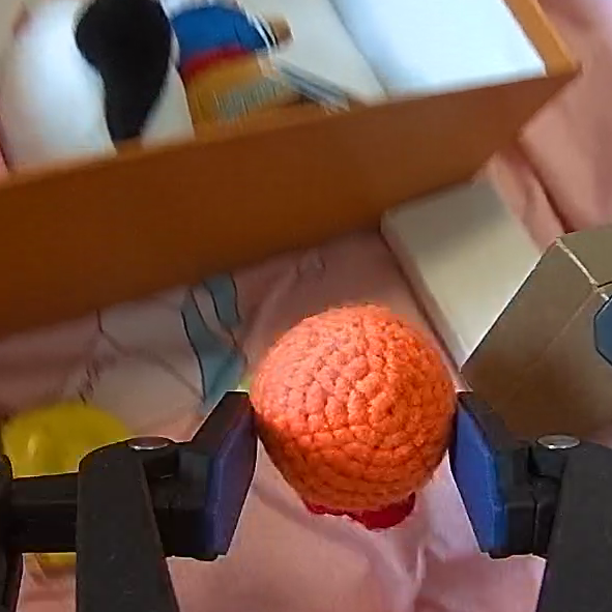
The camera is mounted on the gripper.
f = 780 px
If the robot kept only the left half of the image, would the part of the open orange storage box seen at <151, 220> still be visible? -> yes
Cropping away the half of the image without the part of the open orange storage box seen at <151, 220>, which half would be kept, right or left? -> left
